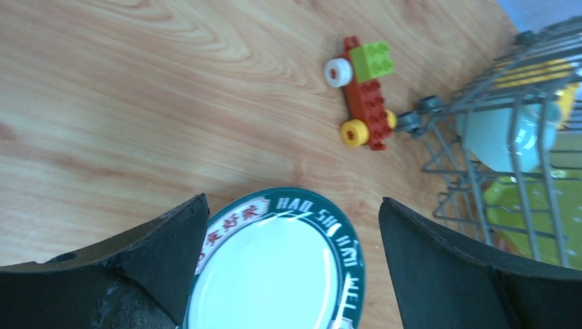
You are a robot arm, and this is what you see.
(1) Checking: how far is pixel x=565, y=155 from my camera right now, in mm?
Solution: 496 mm
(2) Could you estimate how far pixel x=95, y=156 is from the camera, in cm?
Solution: 19.5 cm
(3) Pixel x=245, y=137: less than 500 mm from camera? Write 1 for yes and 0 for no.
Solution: 1
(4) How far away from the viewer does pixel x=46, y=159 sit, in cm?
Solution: 18.1 cm
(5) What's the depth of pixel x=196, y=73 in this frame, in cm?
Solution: 23.2 cm
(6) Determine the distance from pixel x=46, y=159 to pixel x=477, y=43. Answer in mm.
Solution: 583 mm
